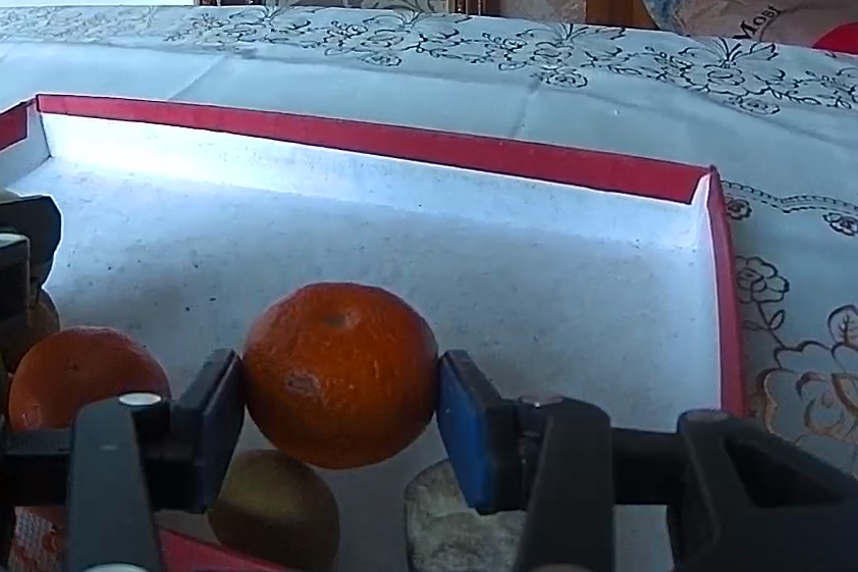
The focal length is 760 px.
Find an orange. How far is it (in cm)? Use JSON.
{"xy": [340, 357], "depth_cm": 13.0}
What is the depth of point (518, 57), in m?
0.490
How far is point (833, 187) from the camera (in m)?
0.308
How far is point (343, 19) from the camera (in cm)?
59.5
